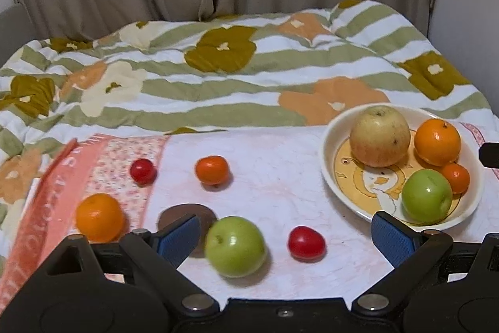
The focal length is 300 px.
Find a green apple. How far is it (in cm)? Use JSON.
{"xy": [234, 247], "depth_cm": 23.0}
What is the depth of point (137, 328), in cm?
4.8
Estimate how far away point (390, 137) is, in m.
0.304
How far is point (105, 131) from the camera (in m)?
0.715
